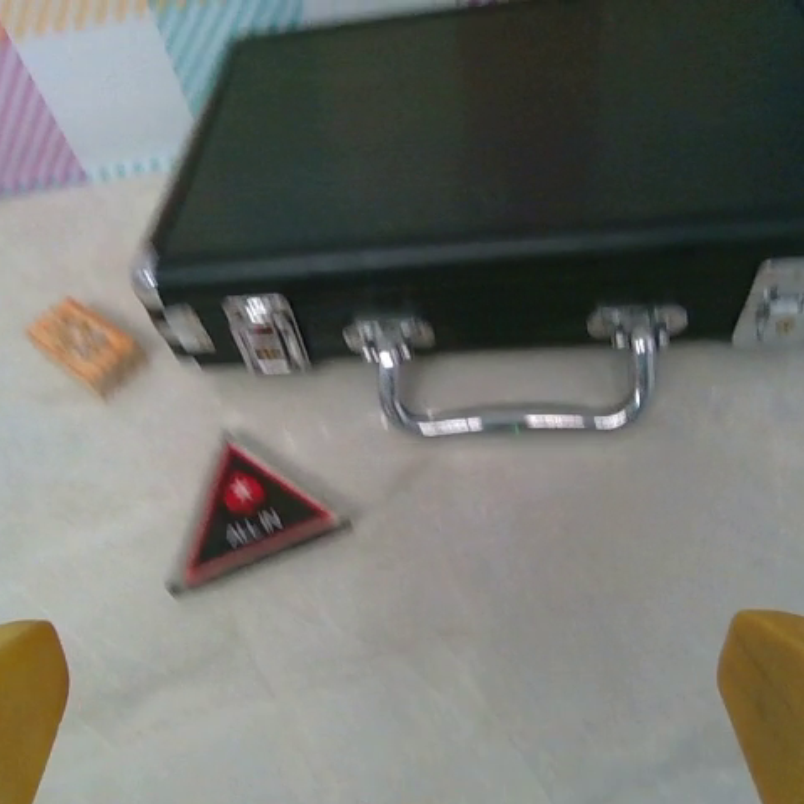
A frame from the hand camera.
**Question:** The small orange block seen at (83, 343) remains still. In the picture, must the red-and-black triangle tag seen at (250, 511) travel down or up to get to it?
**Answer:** up

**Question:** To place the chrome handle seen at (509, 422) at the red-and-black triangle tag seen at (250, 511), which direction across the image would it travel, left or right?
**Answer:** left

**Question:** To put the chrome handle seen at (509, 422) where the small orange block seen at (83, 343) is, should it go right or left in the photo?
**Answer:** left

